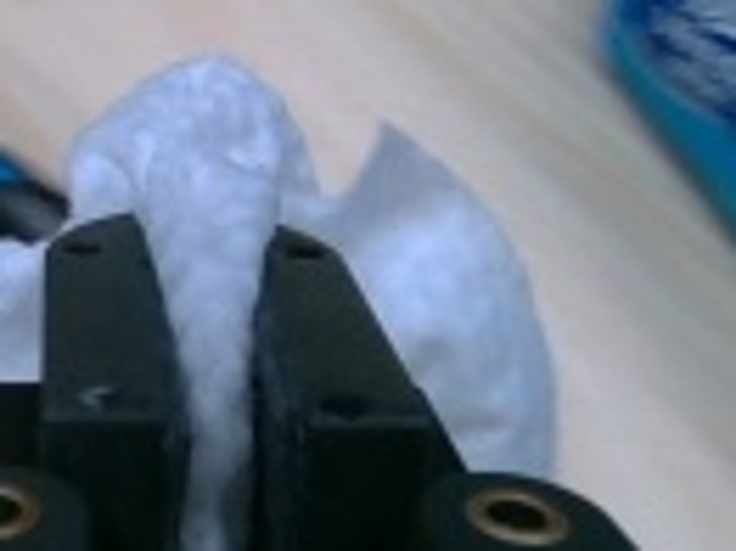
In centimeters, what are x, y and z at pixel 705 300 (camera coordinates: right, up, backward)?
(4.6, -0.3, -19.3)

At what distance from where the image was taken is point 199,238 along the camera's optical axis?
0.10m

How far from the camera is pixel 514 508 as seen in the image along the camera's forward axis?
74 mm

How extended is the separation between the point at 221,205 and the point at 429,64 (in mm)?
115

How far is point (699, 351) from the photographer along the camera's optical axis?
0.19 m

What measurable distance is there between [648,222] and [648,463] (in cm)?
4.0

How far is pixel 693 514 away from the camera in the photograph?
0.573 ft

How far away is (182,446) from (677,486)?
0.360 ft

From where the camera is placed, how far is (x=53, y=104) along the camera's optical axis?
194 millimetres

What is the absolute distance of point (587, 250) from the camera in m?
0.20

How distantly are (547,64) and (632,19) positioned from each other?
20 millimetres

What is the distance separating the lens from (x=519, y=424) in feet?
0.37

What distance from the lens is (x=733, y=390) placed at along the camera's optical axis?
0.19 meters

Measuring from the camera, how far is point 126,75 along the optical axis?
0.20 metres

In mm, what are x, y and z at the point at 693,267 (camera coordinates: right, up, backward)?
(46, 2, -196)

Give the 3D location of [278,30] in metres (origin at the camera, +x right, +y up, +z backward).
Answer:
(-0.016, 0.042, -0.209)
